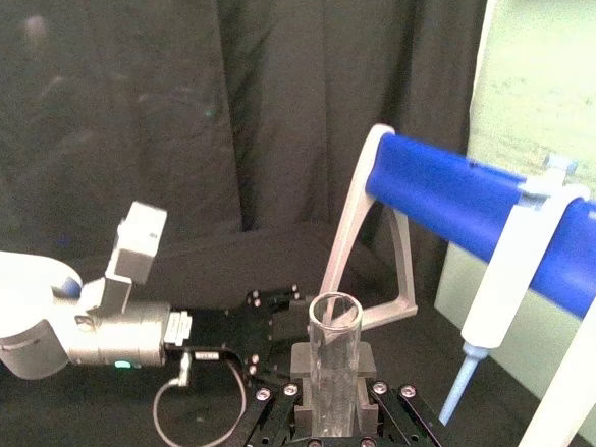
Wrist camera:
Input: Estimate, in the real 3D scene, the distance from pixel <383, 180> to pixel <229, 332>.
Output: 21.9 centimeters
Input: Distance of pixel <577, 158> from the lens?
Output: 64.7 centimeters
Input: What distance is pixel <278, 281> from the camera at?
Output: 66.0 centimeters
